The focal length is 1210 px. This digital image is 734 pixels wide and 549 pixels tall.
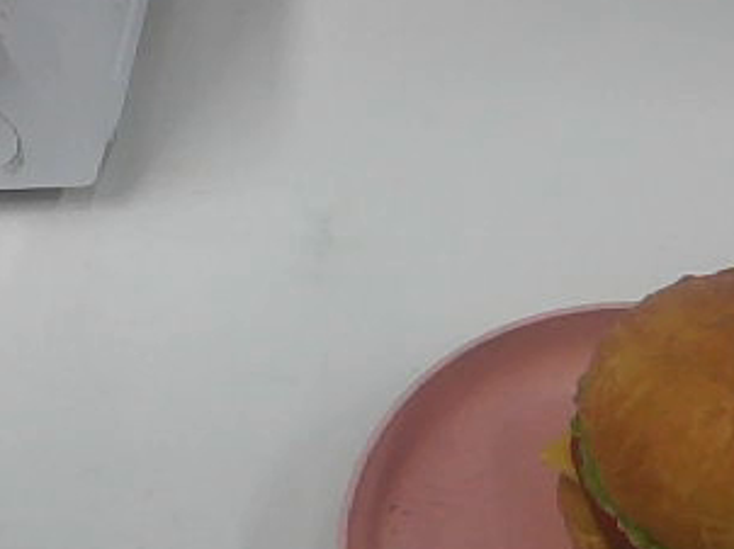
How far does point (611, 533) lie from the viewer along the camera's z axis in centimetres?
36.0

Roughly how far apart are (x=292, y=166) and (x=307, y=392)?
5.42 inches

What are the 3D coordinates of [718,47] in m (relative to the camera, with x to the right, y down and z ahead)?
(0.172, -0.111, 0.611)

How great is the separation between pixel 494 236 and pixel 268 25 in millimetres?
200

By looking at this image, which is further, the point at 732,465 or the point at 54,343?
the point at 54,343

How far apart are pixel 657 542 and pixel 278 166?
28.7cm

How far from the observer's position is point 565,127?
1.877 feet

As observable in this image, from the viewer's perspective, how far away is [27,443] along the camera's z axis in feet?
1.486

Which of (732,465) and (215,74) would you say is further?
(215,74)

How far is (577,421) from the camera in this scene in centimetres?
36.3

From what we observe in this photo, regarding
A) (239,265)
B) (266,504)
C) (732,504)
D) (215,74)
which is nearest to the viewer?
(732,504)

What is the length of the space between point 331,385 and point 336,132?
157 mm

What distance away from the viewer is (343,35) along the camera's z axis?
636 mm

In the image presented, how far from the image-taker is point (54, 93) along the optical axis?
1.637ft

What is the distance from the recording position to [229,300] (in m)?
0.502

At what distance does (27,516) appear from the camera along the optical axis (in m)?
0.429

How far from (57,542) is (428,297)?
0.578ft

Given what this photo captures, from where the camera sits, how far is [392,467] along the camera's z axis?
409 mm

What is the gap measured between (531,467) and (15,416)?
7.77 inches

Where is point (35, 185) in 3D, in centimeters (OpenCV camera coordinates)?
(-14.6, -3.9, 53.3)

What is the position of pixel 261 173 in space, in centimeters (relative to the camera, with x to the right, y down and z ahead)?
(-4.9, -4.6, 55.9)

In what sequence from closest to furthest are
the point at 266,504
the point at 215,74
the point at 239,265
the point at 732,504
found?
the point at 732,504
the point at 266,504
the point at 239,265
the point at 215,74

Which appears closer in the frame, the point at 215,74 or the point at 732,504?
the point at 732,504
